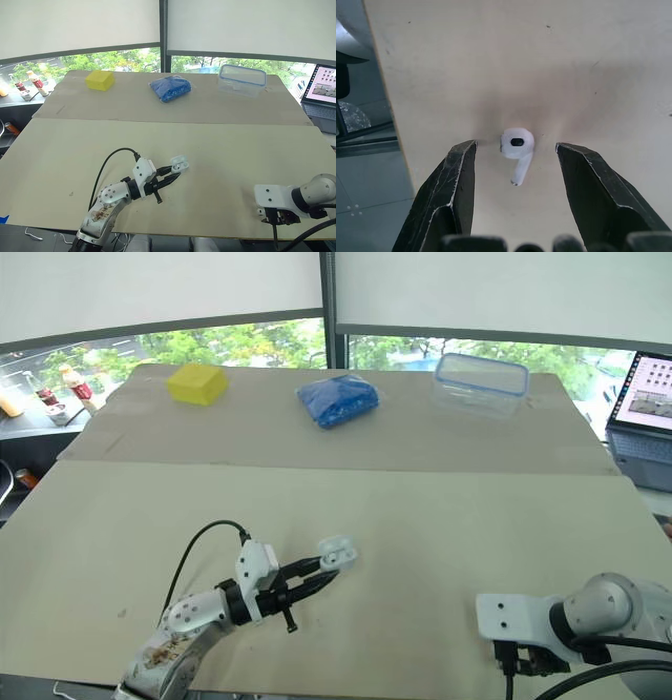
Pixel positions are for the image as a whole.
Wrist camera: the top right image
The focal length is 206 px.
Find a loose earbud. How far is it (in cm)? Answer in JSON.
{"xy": [517, 143], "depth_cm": 10.3}
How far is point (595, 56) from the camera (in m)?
0.095
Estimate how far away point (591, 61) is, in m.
0.095
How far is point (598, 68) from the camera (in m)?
0.096
